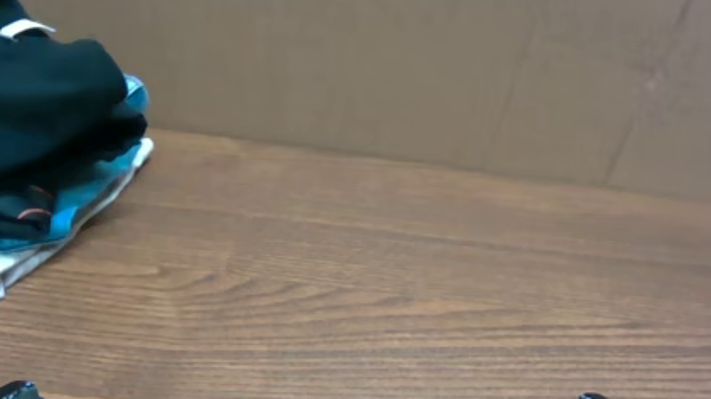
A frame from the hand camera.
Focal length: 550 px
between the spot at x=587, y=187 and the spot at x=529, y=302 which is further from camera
the spot at x=587, y=187

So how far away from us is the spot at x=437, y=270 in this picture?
approximately 17.6 inches

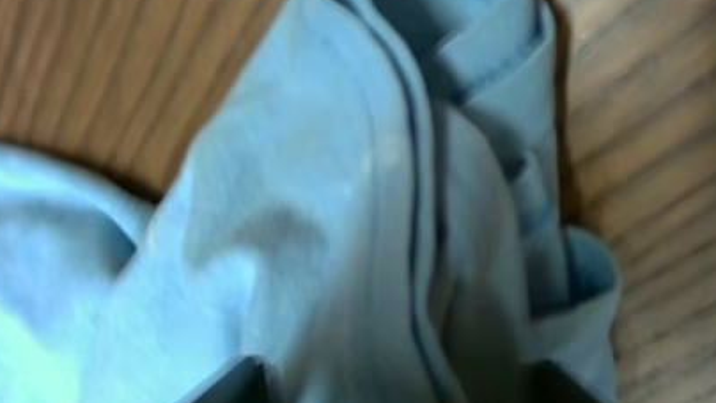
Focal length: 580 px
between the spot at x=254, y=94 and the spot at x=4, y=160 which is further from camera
the spot at x=4, y=160

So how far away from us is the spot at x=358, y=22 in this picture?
approximately 3.9 inches

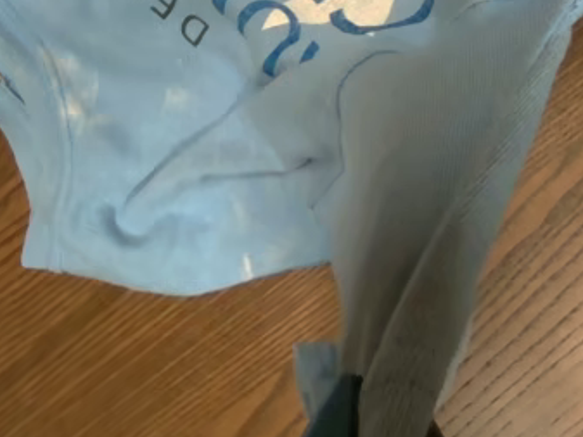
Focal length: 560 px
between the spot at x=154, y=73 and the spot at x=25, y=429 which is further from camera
the spot at x=25, y=429

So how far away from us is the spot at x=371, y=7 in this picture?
approximately 10.1 inches

